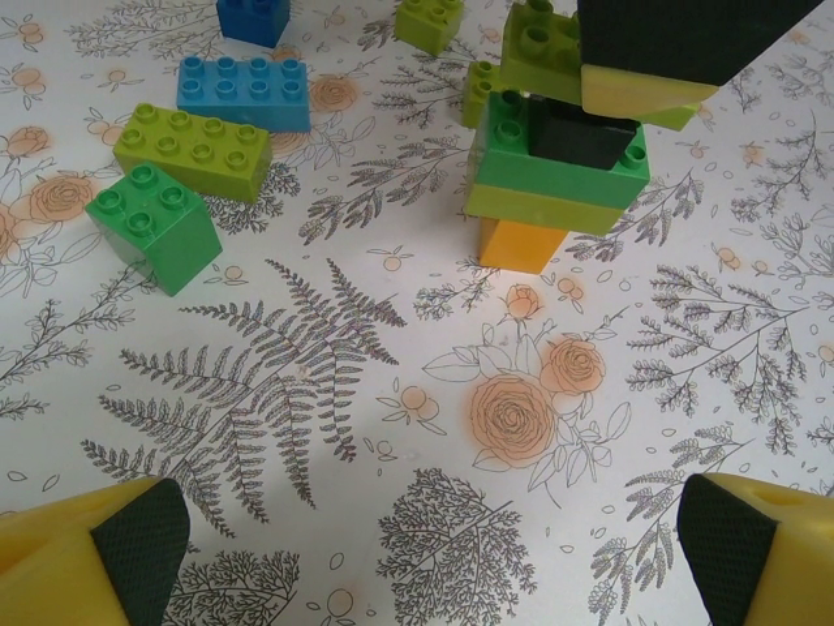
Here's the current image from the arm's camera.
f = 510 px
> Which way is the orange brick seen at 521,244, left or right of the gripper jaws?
Should be right.
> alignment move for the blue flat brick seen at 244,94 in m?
Just 0.092 meters left and 0.060 meters up.
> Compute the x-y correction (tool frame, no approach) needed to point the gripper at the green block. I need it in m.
0.047 meters right and 0.033 meters up.
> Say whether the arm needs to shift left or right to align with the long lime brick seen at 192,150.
Left.
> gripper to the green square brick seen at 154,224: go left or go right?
It's left for the green square brick seen at 154,224.
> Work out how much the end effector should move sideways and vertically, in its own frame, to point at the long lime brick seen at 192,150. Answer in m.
The sideways and vertical offset from the gripper's axis to the long lime brick seen at 192,150 is 0.107 meters left and 0.038 meters up.
